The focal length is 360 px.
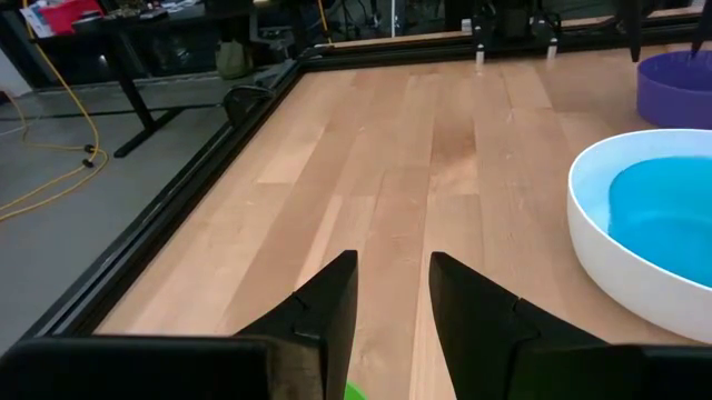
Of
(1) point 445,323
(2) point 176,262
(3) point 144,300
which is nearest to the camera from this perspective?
(1) point 445,323

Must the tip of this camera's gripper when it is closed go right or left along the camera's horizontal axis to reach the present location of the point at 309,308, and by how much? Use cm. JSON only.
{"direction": "left", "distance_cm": 1.9}

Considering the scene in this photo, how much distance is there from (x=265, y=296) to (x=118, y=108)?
3.16 m

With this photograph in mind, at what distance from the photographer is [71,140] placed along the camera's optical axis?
2.39 meters

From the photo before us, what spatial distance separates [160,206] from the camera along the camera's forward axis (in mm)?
349

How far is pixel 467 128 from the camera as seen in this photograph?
1.368 feet

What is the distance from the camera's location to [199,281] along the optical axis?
0.950 ft

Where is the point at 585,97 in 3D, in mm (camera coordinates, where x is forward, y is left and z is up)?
(436, -277, 130)

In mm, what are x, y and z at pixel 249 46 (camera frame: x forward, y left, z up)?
(2742, 837, 1208)

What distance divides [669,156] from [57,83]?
432.2 cm

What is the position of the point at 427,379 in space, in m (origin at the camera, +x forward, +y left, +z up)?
(0.206, -0.039, -0.101)

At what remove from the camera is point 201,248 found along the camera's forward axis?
0.32 metres

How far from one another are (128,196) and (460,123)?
71.45 inches

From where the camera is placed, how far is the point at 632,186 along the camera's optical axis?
262mm

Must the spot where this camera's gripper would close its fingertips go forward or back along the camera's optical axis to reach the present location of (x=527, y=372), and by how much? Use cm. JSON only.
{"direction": "back", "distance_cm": 5.4}

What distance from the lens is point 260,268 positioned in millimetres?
291

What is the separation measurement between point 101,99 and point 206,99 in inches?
42.69

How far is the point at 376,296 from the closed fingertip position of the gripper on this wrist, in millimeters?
153

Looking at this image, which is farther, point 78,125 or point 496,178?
point 78,125

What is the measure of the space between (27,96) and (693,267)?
15.429ft

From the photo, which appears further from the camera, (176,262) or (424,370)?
(176,262)

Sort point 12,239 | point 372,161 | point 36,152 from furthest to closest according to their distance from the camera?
point 36,152, point 12,239, point 372,161

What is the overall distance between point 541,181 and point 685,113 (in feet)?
0.51

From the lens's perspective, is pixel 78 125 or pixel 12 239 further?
pixel 78 125

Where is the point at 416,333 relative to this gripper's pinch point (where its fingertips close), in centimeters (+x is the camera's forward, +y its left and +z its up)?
(11.9, -2.6, -6.4)

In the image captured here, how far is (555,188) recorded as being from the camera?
0.32 metres

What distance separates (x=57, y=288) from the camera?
1324 millimetres
